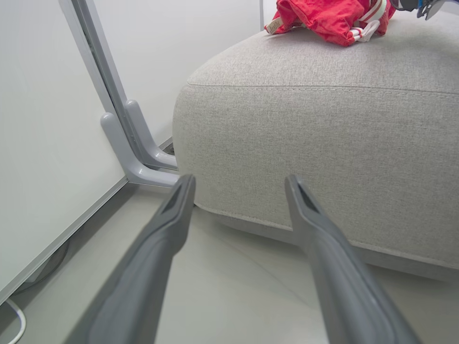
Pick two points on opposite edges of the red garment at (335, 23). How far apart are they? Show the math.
Actual size ≈ 16.4 cm
Endpoints: (276, 23), (387, 23)
Size in the image = 387 − 276 = 111 px
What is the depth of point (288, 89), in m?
0.28
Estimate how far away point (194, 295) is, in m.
0.43
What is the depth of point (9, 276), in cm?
38.1
